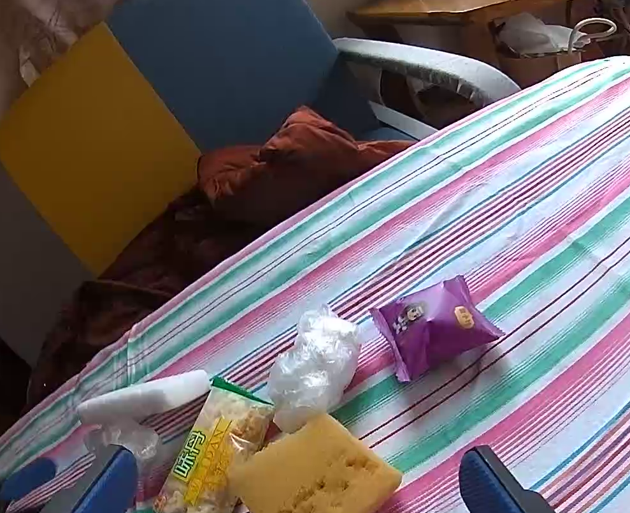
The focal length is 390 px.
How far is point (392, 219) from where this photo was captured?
0.312 m

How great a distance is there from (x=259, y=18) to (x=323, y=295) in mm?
703

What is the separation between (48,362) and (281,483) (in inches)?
23.15

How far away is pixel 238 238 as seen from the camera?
1.895 feet

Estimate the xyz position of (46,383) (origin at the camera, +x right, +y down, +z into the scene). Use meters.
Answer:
(-0.463, 0.198, 0.531)

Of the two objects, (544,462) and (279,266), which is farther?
(279,266)

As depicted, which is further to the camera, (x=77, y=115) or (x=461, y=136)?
(x=77, y=115)

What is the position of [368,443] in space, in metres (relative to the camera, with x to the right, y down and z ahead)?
(0.031, 0.101, 0.196)

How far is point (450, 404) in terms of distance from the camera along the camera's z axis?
19.2 cm

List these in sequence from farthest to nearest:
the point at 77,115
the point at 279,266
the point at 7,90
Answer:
the point at 7,90, the point at 77,115, the point at 279,266

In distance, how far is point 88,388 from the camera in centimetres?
33.9

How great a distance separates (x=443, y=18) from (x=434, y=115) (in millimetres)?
477

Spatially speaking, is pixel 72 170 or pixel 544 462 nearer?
pixel 544 462

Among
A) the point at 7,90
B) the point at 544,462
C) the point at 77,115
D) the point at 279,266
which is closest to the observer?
the point at 544,462

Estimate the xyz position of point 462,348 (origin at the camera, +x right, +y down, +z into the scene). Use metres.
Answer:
(0.081, 0.047, 0.198)

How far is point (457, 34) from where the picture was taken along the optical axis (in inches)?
27.13

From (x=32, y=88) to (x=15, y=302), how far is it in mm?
535

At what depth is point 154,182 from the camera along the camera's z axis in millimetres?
783

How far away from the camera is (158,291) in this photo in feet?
1.962

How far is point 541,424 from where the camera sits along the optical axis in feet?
0.529

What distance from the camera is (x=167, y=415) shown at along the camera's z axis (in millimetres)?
269

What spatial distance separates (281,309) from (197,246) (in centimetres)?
36.2

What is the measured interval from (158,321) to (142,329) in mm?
23
